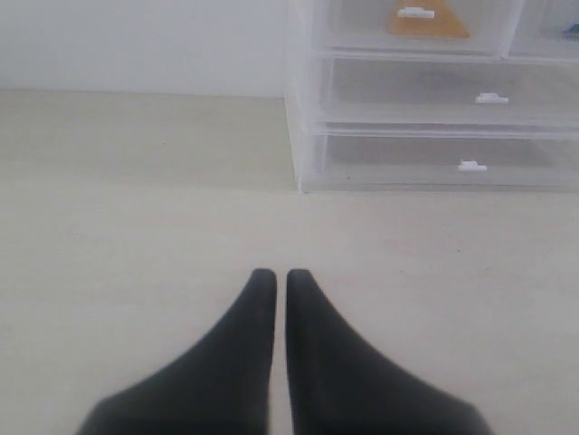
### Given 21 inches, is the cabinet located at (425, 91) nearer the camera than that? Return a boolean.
true

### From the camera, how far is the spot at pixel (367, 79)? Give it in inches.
16 inches

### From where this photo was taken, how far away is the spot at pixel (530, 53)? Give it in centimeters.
40 centimeters

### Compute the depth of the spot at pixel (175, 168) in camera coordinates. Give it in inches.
20 inches

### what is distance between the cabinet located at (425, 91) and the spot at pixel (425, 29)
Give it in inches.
2 inches

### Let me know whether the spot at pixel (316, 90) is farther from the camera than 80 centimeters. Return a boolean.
false

